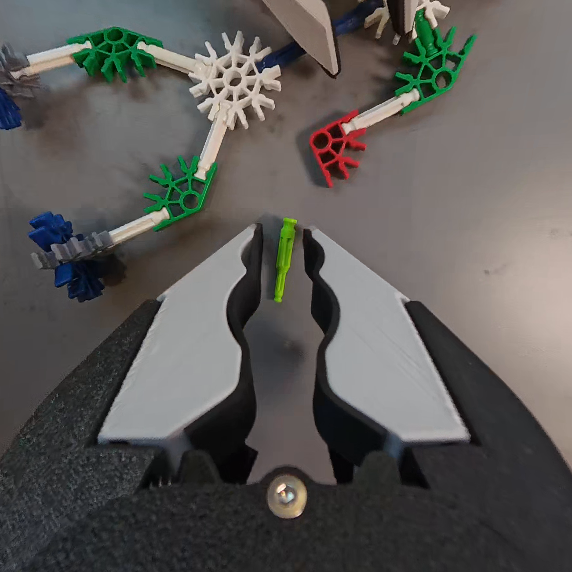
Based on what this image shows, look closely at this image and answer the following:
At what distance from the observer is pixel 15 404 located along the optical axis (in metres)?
0.173

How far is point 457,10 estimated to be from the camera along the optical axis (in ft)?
0.468

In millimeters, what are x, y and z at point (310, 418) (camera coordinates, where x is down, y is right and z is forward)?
(61, 11, 169)

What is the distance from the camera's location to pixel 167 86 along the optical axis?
15.1 cm

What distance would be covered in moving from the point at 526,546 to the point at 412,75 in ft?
0.509

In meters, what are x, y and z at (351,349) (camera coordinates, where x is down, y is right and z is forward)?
(0.014, 0.015, 0.082)

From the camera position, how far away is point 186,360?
79mm

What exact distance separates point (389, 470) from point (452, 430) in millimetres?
15

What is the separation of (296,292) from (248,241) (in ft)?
0.153

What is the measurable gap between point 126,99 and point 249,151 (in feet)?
0.193

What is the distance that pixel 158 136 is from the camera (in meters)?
0.155

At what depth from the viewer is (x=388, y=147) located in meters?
0.151

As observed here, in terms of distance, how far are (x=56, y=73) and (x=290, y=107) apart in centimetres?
10.5

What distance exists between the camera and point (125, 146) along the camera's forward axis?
0.510ft

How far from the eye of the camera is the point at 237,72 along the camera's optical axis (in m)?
0.143

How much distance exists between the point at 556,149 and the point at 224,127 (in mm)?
142

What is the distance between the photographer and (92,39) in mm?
142

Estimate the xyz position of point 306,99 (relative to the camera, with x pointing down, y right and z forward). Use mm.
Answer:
(-82, 9, 150)
